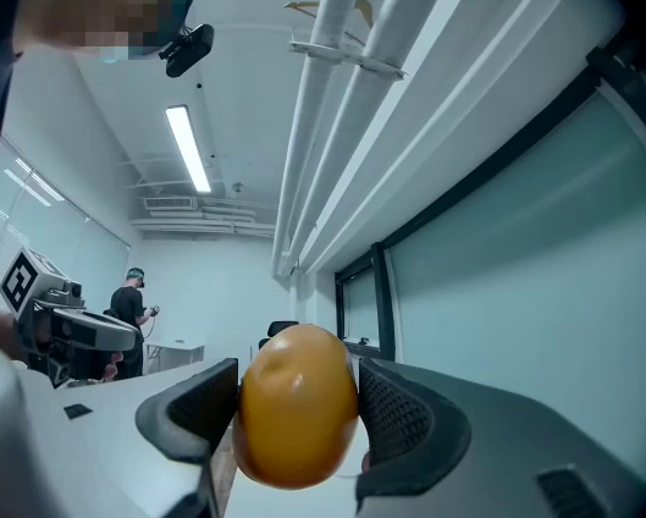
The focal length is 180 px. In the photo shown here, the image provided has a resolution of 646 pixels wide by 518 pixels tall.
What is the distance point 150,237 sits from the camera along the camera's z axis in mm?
2770

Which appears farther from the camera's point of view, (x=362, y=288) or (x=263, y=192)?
(x=263, y=192)

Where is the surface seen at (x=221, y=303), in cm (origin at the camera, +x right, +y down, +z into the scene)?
(-176.9, 77.8, 287.6)

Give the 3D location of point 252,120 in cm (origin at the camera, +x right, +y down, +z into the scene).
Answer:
(-79.5, -167.4, 182.2)

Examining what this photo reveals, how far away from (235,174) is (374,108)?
2.574m

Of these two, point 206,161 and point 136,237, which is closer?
point 206,161

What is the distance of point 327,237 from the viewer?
192.3 cm

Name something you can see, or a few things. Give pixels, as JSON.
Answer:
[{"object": "food", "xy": [297, 406]}]

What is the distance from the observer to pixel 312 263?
2647 millimetres

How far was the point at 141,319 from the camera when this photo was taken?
1169 millimetres

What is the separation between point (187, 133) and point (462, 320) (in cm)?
259.9

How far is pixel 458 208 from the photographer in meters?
0.911

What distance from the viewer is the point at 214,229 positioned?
2.936 meters

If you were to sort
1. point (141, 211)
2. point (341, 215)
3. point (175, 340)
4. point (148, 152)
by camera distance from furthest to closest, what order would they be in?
1. point (141, 211)
2. point (175, 340)
3. point (148, 152)
4. point (341, 215)

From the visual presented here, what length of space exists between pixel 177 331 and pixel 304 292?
91.65 inches

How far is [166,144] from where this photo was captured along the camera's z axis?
1843 mm

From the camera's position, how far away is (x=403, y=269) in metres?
1.349

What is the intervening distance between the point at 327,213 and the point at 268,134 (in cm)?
144.4
